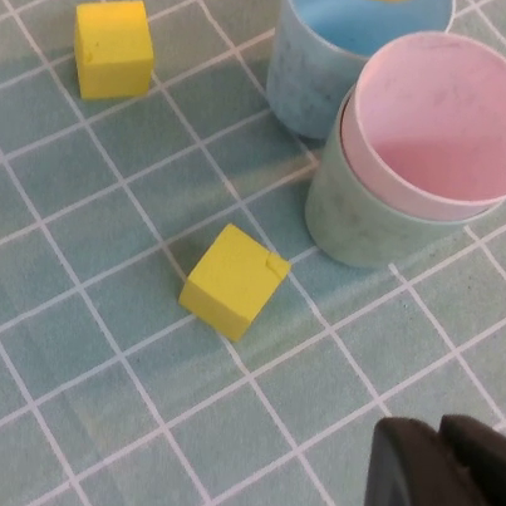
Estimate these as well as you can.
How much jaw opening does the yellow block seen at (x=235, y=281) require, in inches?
Just about 1.4 inches.
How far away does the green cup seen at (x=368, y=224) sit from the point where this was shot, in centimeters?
I'd say 32.5 centimeters.
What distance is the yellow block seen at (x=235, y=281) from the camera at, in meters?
I'd say 0.340 meters.
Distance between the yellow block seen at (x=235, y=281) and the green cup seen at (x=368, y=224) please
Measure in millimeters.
About 62 millimeters, straight-line.
